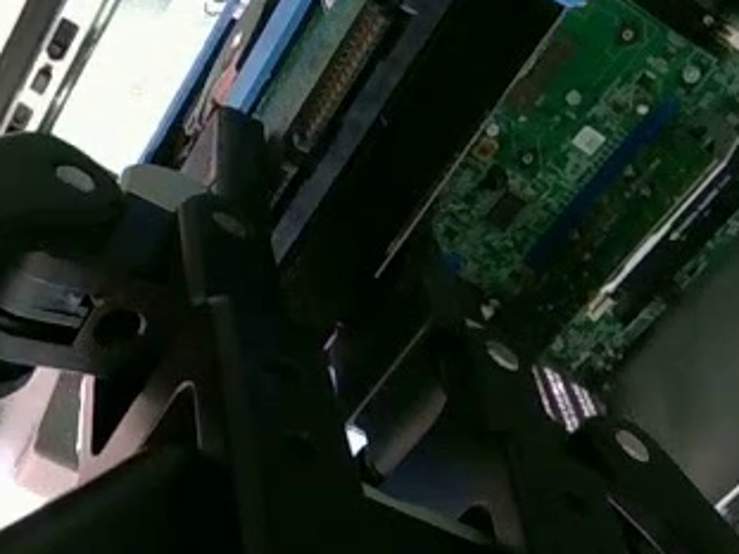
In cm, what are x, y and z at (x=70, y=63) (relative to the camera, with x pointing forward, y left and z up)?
(30.2, 9.9, 7.1)

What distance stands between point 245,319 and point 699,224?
17.64 inches

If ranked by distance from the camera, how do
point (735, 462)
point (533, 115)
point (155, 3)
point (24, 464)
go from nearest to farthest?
point (155, 3) → point (24, 464) → point (735, 462) → point (533, 115)

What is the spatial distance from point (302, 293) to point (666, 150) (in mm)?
357

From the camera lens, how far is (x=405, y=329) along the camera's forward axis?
13.1cm

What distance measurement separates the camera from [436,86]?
0.131 meters

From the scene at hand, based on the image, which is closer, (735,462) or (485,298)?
(735,462)

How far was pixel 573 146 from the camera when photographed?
0.490 m

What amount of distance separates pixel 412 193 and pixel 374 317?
0.74 inches

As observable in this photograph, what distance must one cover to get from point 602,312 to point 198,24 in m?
0.301

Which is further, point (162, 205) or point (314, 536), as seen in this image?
point (162, 205)

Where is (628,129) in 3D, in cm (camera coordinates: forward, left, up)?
(48.8, -12.7, 7.3)

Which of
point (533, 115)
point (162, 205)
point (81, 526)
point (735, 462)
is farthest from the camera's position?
point (533, 115)

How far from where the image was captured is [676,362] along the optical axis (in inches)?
20.34

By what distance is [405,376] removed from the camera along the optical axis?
128mm

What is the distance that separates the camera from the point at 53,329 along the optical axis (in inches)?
4.20

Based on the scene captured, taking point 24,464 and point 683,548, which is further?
point 24,464

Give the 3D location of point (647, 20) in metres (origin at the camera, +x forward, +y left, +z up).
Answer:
(0.462, -0.129, 0.121)

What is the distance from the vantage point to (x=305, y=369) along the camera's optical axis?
0.094 m

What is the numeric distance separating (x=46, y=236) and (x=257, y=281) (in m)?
0.024

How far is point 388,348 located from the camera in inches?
5.23

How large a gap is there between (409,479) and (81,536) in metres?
0.057

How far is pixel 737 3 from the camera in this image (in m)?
0.456
